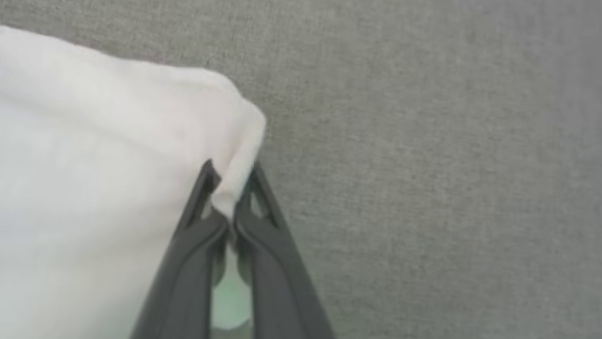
Question: Checking: how far is point 537,290 from my camera right now in millimetres? Digits only.
Answer: 189

Question: Checking: how far is point 74,68 from my camera right now in millimetres? Digits only.
Answer: 125

Question: Checking: how far is point 222,29 from my camera right now in millimetres? Digits only.
Answer: 151

Question: Checking: how far is point 591,157 from my camera right now in millimetres? Digits only.
Answer: 212

Question: Checking: how far is point 559,284 from my camera right now in millimetres? Digits only.
Answer: 194

